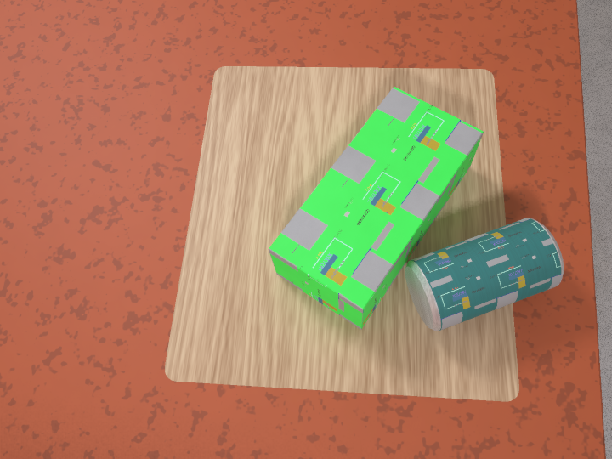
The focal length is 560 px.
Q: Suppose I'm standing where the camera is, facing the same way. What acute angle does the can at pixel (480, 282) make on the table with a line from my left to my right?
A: 20 degrees.
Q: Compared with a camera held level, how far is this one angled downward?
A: 66 degrees.
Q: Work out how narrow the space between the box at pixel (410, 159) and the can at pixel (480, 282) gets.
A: 5 millimetres.
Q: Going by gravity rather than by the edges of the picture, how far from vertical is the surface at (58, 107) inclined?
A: 90 degrees.
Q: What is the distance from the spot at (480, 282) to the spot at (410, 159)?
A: 128 millimetres.
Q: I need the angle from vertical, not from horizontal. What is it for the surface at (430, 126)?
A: 90 degrees.
